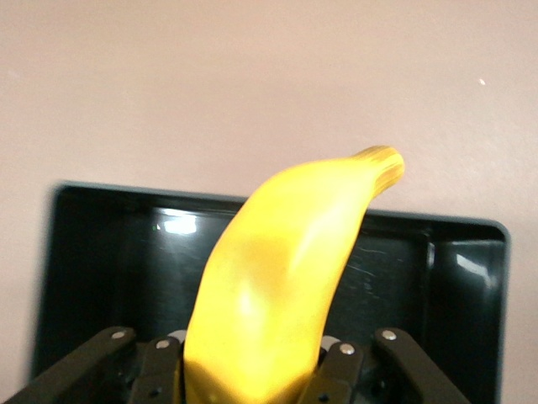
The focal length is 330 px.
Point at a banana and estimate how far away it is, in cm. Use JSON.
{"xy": [286, 253], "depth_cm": 10.4}
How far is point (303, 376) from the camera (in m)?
0.102
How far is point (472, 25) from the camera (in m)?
0.315
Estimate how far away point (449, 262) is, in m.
0.281
